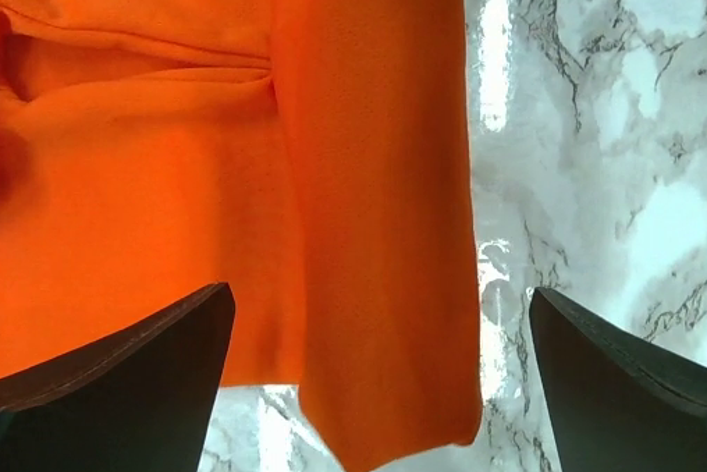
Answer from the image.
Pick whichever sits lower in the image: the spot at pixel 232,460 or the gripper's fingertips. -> The spot at pixel 232,460.
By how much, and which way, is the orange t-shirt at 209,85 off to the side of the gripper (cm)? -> 5.9cm to the left.
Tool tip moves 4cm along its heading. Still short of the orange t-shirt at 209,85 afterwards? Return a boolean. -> True
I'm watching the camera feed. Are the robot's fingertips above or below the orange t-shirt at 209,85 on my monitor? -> Below.
